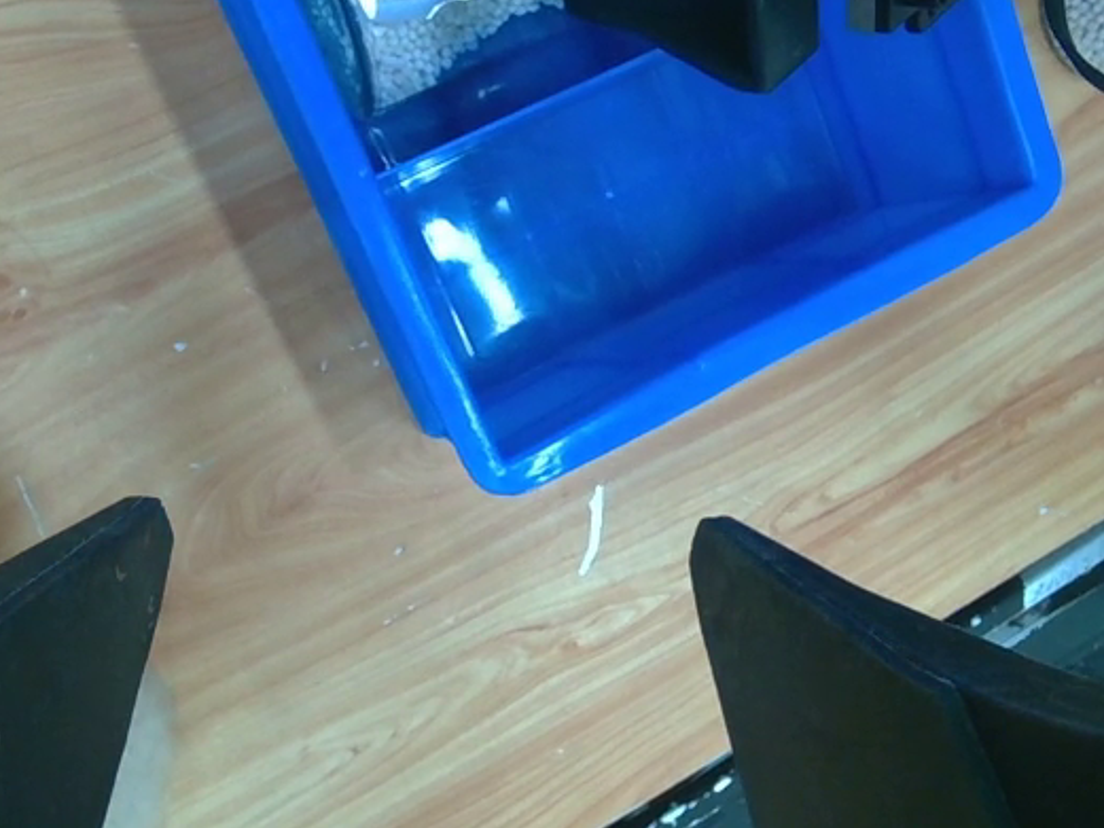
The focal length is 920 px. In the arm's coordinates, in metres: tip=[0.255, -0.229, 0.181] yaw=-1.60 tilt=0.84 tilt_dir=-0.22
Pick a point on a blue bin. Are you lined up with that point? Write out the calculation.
Blue bin: pixel (621, 242)
Going straight down, the gripper lands at: (327, 434)
Offset right in the image: about 0.103 m
Offset up in the image: about 0.070 m
Image right, in the arm's axes = (cos(yaw), sin(yaw)) = (cos(-1.60), sin(-1.60)) = (-0.029, -1.000)
Image up, in the arm's axes = (-sin(yaw), cos(yaw)) = (1.000, -0.029)
Move = offset right * image right + offset up * image up = 0.103 * (-0.029, -1.000) + 0.070 * (1.000, -0.029) = (0.067, -0.105) m
Target = tip + move = (0.255, -0.229) + (0.067, -0.105) = (0.322, -0.334) m
Length of the move = sqrt(0.067^2 + (-0.105)^2) = 0.125 m
Lined up (within 0.02 m)? 0.125 >= 0.02, so no
